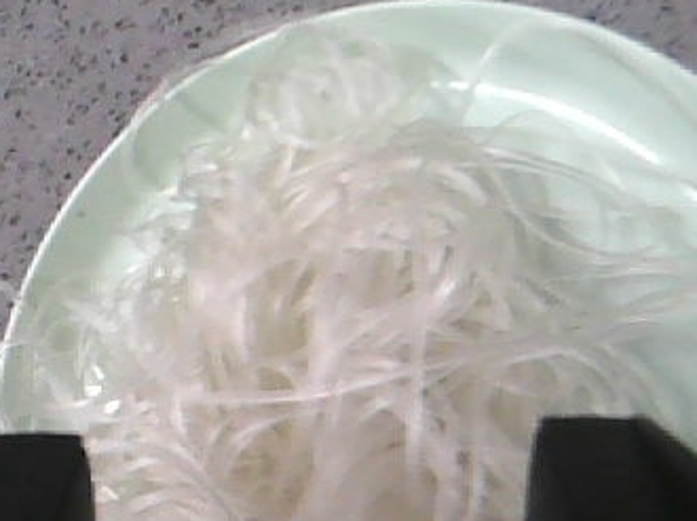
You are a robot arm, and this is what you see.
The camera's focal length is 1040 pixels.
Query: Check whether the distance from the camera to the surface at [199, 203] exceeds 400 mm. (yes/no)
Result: no
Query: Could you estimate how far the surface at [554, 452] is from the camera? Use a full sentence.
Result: The distance between the lens and the surface at [554, 452] is 98 mm.
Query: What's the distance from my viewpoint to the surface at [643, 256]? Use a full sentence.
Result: The camera sees the surface at [643, 256] at a depth of 228 mm.
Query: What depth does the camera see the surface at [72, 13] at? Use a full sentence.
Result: The distance from the camera to the surface at [72, 13] is 272 mm.
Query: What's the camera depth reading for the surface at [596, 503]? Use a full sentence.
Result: The camera depth at the surface at [596, 503] is 91 mm.
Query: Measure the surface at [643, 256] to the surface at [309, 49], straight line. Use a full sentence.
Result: The distance from the surface at [643, 256] to the surface at [309, 49] is 87 mm.
